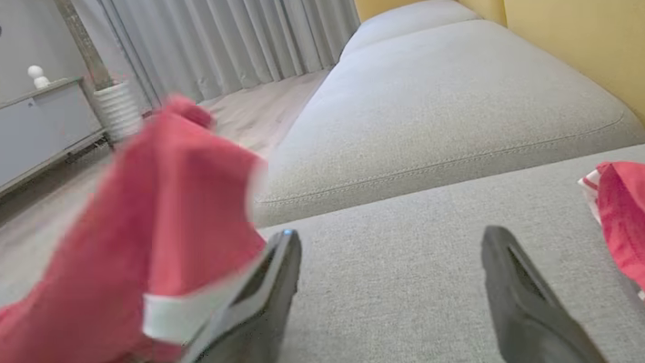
depth from camera for pixel (139, 29)
I need it in millimetres. Reply in plain English.

Looks like 3811 millimeters.

depth from camera for pixel (248, 96)
I need it in millimetres. Reply in plain English.

Looks like 3498 millimeters.

depth from camera for pixel (407, 80)
I need it in millimetres. Reply in plain English.

Looks like 830 millimeters.

depth from camera for pixel (345, 280)
I need it in millimetres. Reply in plain English.

Looks like 300 millimeters.

depth from camera for pixel (327, 105)
I need it in millimetres. Reply in plain English.

Looks like 875 millimeters.

depth from camera for pixel (298, 74)
I need it in millimetres. Reply in plain English.

Looks like 3735 millimeters.

Please tell me the depth of pixel (359, 127) as seen from the camera. I need it in millimetres. Reply in plain English.

The camera is 678 millimeters from pixel (359, 127).

Kindly provide the distance between pixel (345, 280) and pixel (139, 29). I need it in millimetres. Reply in plain English.

Estimated: 3997 millimeters.

